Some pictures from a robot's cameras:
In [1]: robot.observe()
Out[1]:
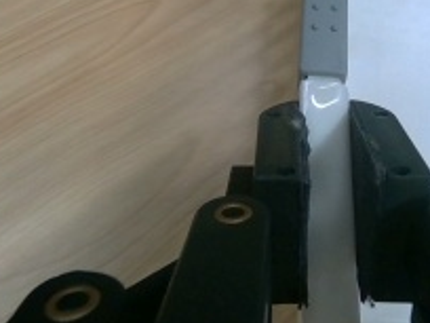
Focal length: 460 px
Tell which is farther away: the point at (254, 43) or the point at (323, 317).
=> I think the point at (254, 43).
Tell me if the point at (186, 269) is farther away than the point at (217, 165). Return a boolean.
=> false
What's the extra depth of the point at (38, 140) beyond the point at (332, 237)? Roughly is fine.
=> Around 9 centimetres deeper.
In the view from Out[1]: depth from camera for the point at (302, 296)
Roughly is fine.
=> Around 8 centimetres.
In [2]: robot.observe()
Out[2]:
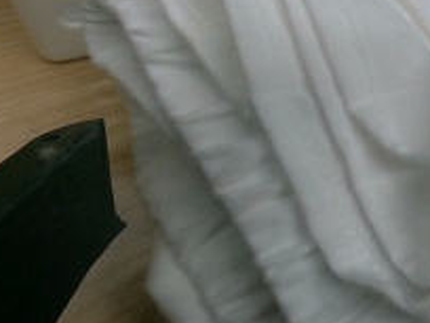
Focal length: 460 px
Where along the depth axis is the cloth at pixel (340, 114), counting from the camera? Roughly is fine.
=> The camera is 7 centimetres from the cloth at pixel (340, 114).
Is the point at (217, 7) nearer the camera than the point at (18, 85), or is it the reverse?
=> Pretty sure it's the point at (217, 7).
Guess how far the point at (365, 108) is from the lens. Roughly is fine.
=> It's 7 centimetres away.
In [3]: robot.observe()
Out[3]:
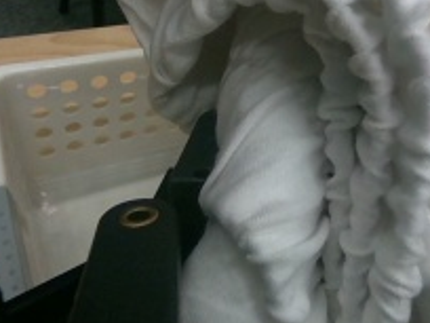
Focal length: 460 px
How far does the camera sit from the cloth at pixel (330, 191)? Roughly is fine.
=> 7 centimetres.
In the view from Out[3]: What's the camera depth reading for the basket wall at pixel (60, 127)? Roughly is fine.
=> Maybe 26 centimetres.
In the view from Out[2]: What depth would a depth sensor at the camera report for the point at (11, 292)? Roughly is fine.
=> Depth: 7 centimetres.
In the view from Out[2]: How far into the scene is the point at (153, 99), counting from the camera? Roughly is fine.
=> It's about 8 centimetres away.
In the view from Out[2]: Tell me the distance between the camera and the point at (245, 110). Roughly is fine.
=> About 7 centimetres from the camera.
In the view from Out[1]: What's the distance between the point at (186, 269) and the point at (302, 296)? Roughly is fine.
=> Roughly 3 centimetres in a straight line.
